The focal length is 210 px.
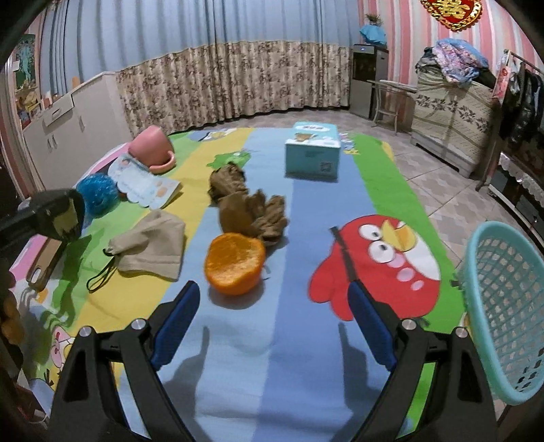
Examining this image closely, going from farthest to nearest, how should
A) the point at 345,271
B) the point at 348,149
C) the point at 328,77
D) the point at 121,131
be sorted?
the point at 328,77 > the point at 121,131 > the point at 348,149 > the point at 345,271

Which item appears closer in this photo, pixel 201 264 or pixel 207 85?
pixel 201 264

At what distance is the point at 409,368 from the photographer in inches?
1.68

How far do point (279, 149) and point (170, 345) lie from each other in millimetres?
327

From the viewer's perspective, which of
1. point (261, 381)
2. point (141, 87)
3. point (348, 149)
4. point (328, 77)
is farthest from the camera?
point (328, 77)

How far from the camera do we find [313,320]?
0.133 m

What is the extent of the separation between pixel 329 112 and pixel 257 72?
107.6 centimetres

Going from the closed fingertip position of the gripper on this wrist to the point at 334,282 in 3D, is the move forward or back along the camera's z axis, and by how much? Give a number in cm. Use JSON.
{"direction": "forward", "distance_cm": 2.6}

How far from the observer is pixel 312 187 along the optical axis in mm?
251

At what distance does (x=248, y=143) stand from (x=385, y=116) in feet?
8.107

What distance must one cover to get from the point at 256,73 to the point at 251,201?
2.425m

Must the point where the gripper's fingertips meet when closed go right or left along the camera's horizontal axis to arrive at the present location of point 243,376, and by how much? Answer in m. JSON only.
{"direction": "left", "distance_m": 0.019}

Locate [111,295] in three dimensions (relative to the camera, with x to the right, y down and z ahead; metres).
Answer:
(-0.152, 0.069, 0.145)

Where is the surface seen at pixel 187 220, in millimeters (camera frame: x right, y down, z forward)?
(-94, -3, 220)

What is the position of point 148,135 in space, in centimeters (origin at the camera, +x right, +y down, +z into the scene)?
(-21.3, -15.1, 29.1)

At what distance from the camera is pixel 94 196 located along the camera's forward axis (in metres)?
0.218

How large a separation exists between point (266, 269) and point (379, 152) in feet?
1.035

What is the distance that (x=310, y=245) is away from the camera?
18.5 cm

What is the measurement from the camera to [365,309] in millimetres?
84

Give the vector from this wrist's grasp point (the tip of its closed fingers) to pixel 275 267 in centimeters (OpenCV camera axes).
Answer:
(0.1, 0.0, 4.1)

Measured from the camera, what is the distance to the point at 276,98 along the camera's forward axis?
2.217m

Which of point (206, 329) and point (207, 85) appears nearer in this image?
point (206, 329)

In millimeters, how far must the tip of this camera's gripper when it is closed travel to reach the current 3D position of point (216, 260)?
46

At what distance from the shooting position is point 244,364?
4.34 inches

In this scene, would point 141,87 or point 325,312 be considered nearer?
point 325,312

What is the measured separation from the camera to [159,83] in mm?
1538

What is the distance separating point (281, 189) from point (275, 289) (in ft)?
0.436
